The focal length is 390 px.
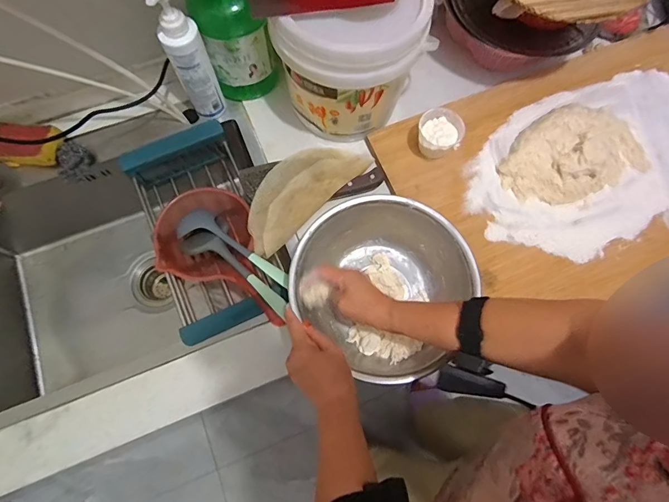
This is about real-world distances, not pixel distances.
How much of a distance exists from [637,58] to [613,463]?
891mm

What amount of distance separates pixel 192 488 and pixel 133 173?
110.6cm

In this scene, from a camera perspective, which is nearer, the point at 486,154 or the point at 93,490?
the point at 486,154

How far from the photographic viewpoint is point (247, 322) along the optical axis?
62.6 centimetres

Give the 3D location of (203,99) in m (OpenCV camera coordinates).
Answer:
(-0.231, -0.266, 0.680)

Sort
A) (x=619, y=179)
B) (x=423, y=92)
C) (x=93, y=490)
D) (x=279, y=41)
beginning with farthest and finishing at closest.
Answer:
(x=93, y=490) > (x=423, y=92) > (x=619, y=179) > (x=279, y=41)

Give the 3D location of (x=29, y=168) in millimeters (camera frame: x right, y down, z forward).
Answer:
(-537, -146, 683)

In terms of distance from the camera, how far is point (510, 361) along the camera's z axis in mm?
403

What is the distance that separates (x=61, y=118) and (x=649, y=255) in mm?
1067

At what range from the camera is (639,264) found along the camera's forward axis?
2.142ft

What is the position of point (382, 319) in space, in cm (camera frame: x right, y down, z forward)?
(6.1, 8.7, 48.9)

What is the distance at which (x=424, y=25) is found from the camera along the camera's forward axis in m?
0.531

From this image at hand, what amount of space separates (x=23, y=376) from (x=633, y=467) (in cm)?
90.5

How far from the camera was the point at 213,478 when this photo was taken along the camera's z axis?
4.169ft

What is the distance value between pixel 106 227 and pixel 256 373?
21.26 inches

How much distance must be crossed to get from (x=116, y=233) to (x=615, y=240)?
0.987m

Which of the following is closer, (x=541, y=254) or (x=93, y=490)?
(x=541, y=254)

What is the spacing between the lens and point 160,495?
49.61 inches

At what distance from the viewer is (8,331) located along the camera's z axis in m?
0.726

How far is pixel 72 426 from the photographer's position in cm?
55.8

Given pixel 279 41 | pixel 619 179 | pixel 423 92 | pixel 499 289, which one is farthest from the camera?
pixel 423 92

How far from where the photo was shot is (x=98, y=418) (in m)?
0.563

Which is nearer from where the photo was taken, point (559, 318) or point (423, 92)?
point (559, 318)
